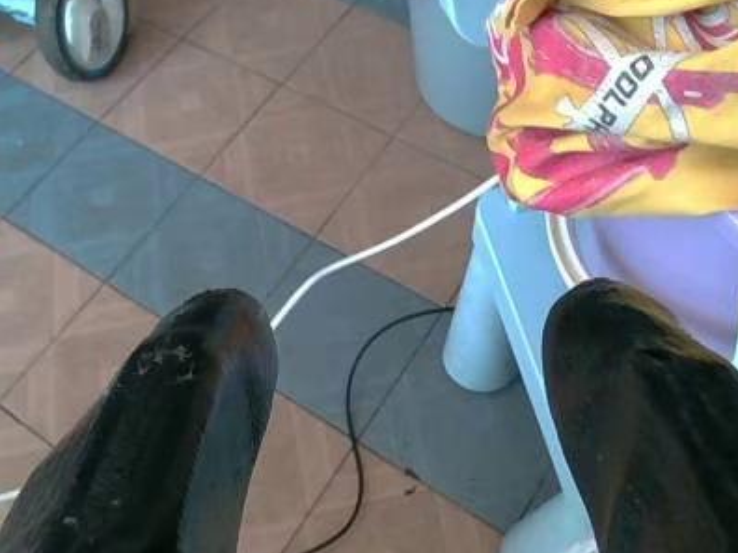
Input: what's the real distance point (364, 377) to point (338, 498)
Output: ~14.3 centimeters
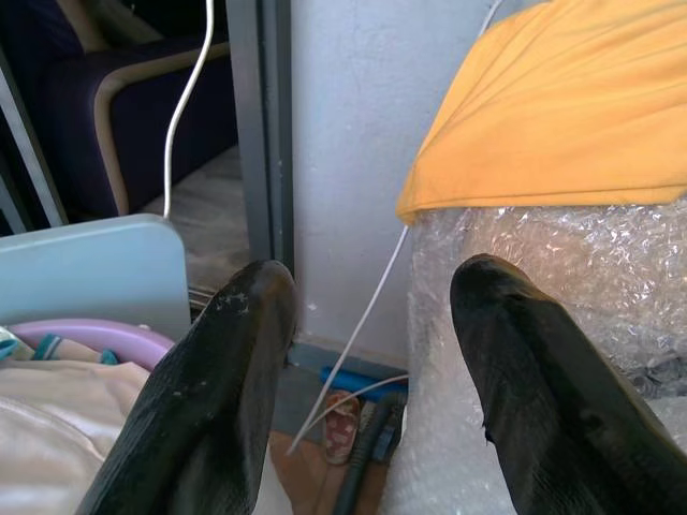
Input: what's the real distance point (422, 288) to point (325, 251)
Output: ~66.6 centimeters
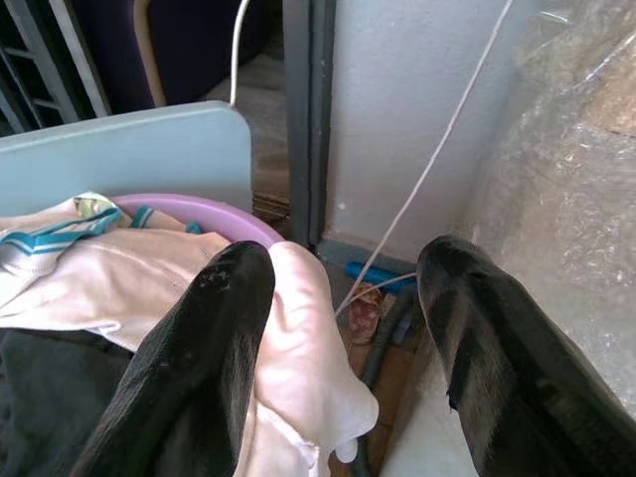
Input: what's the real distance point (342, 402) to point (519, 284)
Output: ~20.7 centimeters
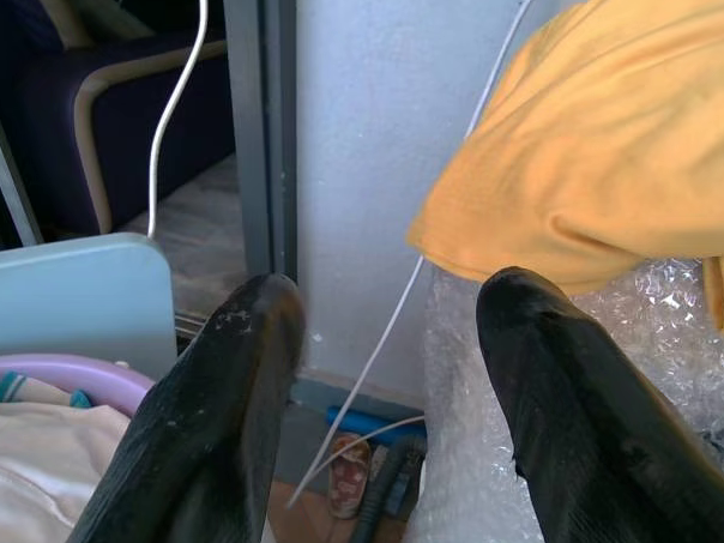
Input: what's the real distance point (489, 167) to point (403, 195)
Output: ~59.6 centimeters
